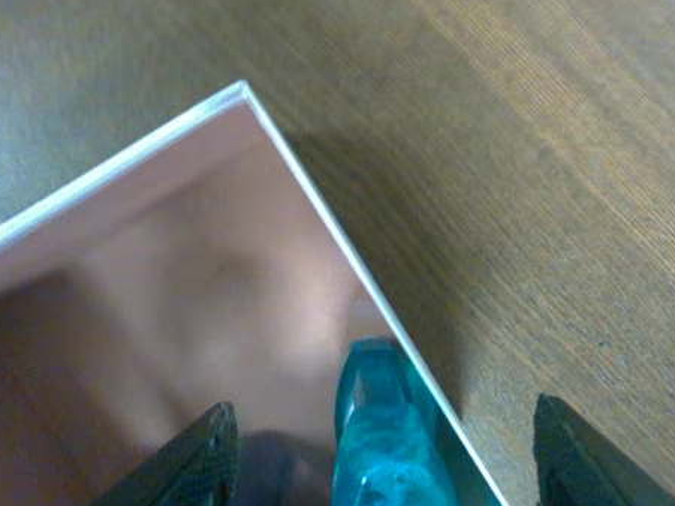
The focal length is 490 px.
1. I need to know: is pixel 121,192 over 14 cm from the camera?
yes
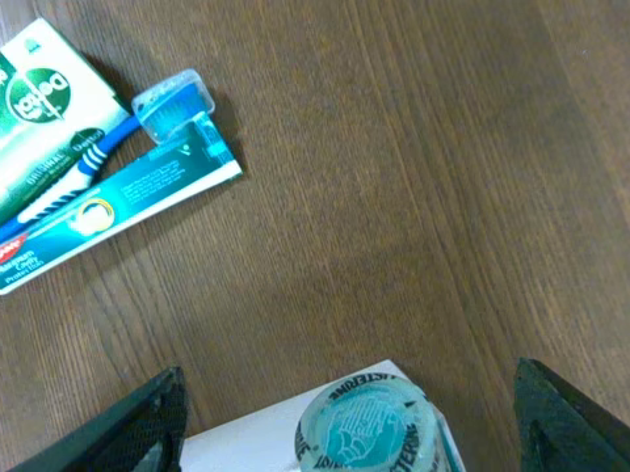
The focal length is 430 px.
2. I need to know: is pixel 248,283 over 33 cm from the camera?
no
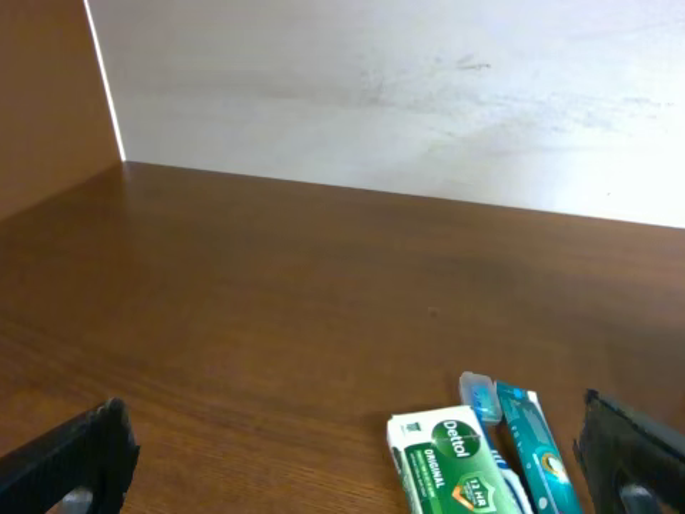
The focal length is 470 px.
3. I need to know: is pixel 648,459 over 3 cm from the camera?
yes
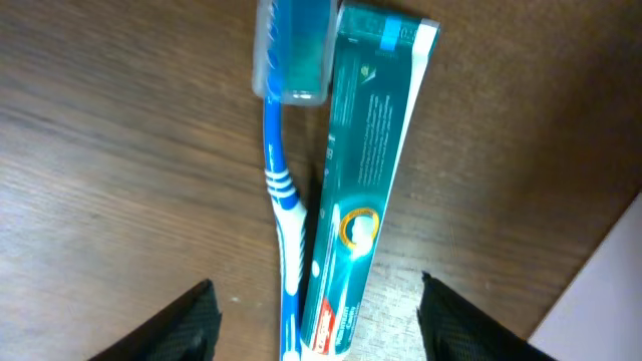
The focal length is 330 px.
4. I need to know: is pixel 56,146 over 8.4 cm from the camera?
yes
